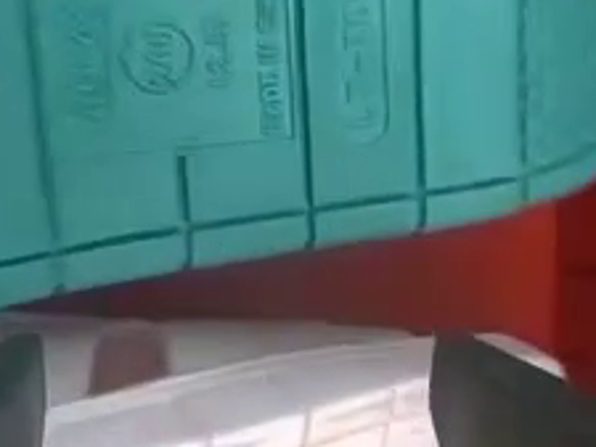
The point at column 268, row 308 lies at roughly 0.27 meters from the camera.
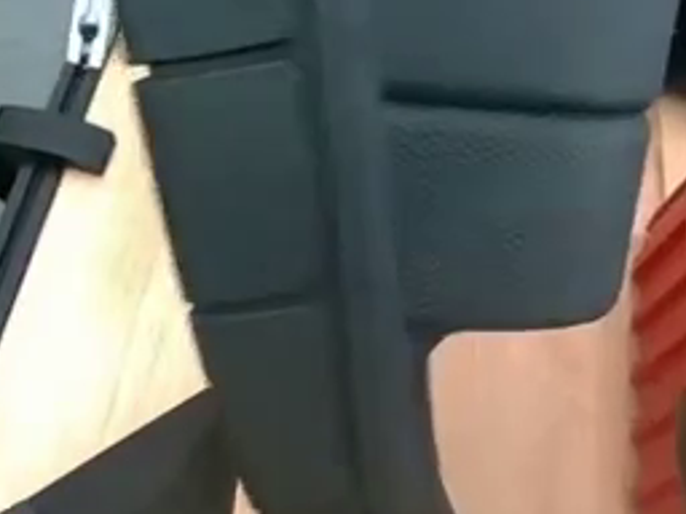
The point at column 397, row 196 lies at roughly 0.07 meters from the camera.
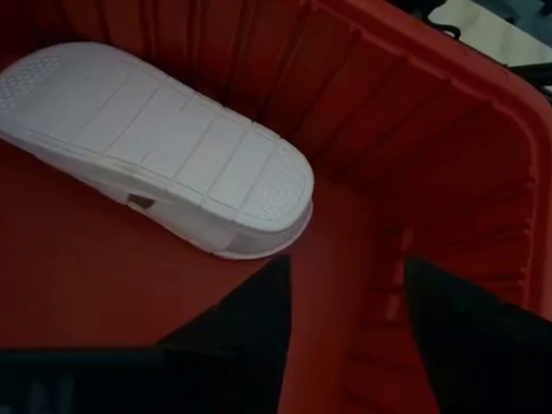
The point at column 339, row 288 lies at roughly 0.36 meters from the camera.
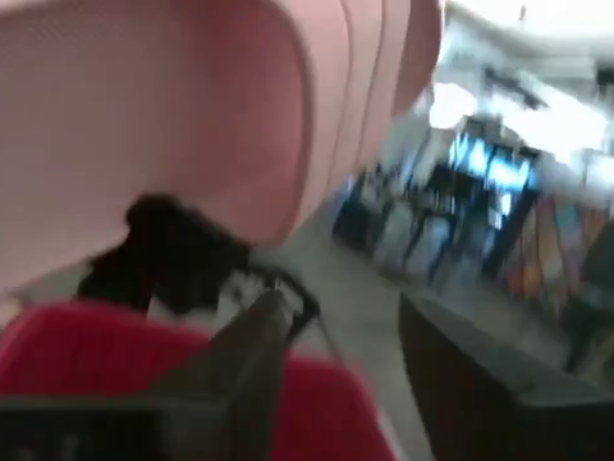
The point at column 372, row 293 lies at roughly 3.97 meters from the camera.
